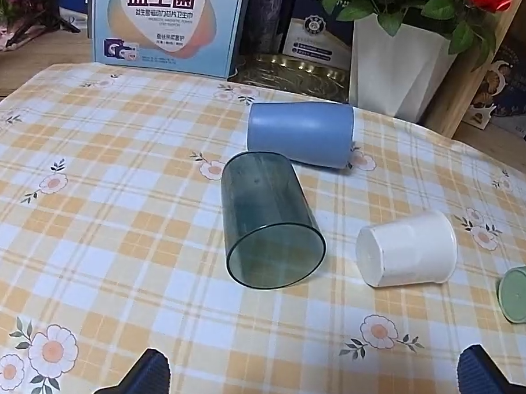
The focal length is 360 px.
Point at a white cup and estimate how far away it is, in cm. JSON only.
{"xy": [408, 250], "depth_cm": 27.0}
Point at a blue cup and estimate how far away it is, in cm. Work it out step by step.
Location: (312, 132)
Edge pixels: (248, 123), (352, 138)
Apparent size = sqrt((352 - 248)^2 + (138 - 123)^2) = 105 px
Physical size: about 10.6 cm
Depth = focal length * physical size / apparent size = 360 * 10.6 / 105 = 36.3 cm
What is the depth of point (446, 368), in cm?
26.5
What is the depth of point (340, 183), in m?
0.386
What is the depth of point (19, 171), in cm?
27.6
